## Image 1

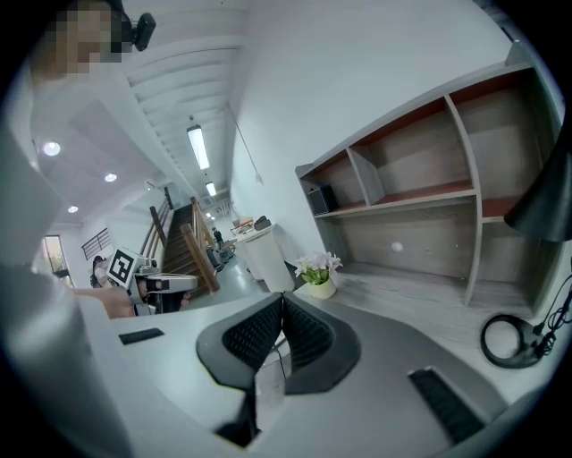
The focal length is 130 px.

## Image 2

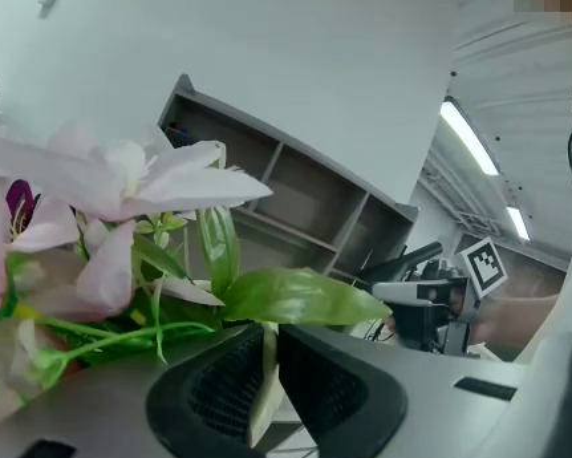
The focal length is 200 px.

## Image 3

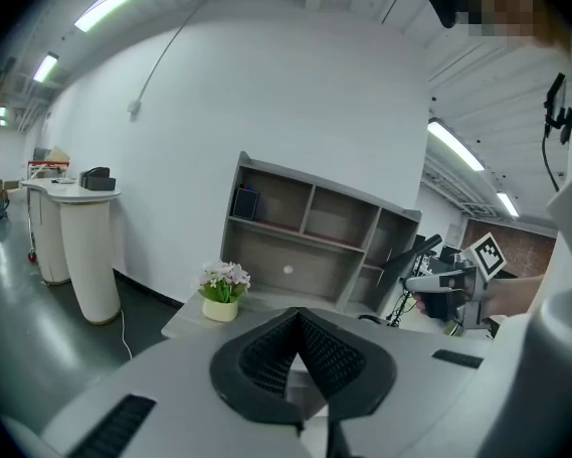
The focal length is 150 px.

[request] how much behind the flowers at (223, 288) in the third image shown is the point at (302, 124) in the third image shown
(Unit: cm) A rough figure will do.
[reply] 20 centimeters
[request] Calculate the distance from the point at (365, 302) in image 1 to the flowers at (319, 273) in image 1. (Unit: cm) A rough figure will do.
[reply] 22 centimeters
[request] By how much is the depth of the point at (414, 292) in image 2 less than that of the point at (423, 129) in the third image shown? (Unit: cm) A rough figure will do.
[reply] 41 centimeters
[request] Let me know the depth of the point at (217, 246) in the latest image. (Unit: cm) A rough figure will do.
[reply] 80 centimeters
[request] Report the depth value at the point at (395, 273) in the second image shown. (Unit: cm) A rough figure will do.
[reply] 58 centimeters
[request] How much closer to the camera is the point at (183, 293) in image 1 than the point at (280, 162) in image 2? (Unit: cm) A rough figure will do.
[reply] 41 centimeters
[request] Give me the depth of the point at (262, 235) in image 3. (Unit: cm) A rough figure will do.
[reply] 75 centimeters
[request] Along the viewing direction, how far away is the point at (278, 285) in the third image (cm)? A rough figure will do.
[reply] 81 centimeters
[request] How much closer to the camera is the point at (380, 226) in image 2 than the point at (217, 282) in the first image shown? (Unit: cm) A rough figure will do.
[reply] 148 centimeters
